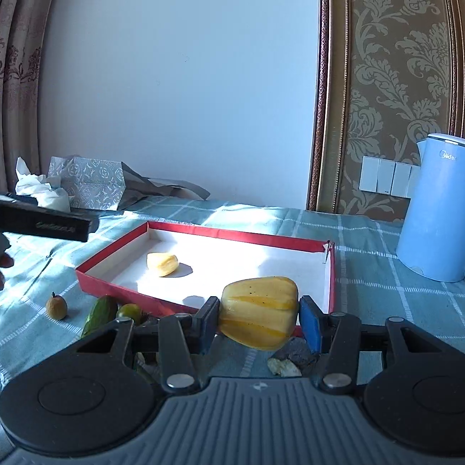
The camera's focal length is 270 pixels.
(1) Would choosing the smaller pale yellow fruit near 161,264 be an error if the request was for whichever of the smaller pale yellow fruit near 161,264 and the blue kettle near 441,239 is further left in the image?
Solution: no
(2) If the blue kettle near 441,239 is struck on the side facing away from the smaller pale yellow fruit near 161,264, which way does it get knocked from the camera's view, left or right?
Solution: left
